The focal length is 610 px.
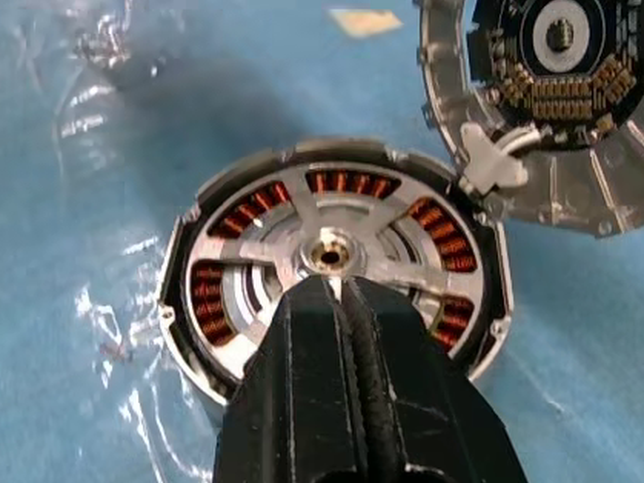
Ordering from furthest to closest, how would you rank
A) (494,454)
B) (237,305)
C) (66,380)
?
(66,380), (237,305), (494,454)

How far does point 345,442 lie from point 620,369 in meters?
0.14

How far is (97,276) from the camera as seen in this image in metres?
0.21

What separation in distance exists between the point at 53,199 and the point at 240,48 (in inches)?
4.42

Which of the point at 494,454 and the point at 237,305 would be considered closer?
the point at 494,454

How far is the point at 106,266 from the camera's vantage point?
0.685ft

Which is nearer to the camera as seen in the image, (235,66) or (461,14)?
(461,14)

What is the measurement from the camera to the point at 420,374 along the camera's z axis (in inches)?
2.86

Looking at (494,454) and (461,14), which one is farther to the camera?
(461,14)

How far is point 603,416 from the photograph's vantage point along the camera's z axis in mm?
172

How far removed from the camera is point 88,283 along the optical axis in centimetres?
20.5

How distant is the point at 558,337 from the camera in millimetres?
186

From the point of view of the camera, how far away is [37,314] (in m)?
0.20

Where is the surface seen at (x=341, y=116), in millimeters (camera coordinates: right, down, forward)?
(8, -51, 248)

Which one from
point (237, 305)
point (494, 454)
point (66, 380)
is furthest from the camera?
point (66, 380)

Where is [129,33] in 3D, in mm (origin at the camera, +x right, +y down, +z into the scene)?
(-96, -104, 294)

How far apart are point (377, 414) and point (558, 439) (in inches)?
4.72

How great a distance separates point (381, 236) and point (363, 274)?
0.01 meters

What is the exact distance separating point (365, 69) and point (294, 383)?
8.52 inches

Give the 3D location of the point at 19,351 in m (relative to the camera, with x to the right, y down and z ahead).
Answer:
(-0.099, 0.036, 0.191)

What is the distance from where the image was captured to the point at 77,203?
227mm

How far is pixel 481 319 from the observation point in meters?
0.15

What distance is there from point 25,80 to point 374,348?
26.3 cm
